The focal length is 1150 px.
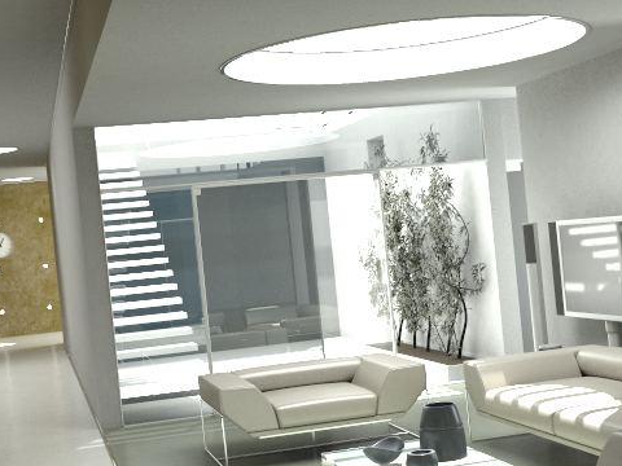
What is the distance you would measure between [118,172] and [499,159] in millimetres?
3669

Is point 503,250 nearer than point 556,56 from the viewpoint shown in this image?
No

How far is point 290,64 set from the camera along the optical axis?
342 inches

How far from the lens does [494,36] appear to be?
8.66 m

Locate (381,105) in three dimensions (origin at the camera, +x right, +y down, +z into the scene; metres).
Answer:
(0.67, -1.20, 10.85)

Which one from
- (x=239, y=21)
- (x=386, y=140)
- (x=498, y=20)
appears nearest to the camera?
(x=239, y=21)

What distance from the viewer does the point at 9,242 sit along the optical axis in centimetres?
2462

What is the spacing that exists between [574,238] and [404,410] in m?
2.11

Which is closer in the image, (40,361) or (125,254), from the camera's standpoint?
(125,254)

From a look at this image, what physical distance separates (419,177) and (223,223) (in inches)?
131

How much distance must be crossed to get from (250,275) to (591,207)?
10.4 ft

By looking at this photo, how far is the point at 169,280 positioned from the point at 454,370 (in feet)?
9.59

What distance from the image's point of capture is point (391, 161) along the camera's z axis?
10.9 meters

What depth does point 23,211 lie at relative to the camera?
975 inches

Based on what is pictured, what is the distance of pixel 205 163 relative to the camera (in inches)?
413

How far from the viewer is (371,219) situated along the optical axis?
10820mm

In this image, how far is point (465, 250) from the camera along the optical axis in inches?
468

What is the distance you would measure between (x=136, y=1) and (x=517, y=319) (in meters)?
6.77

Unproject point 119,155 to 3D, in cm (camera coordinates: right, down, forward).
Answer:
(-172, -69, 1032)

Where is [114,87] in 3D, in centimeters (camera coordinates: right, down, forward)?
(-136, -101, 799)

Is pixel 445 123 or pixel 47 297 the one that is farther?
pixel 47 297

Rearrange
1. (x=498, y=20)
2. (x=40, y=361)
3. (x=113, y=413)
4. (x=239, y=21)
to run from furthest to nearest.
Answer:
1. (x=40, y=361)
2. (x=113, y=413)
3. (x=498, y=20)
4. (x=239, y=21)

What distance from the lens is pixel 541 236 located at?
1013cm
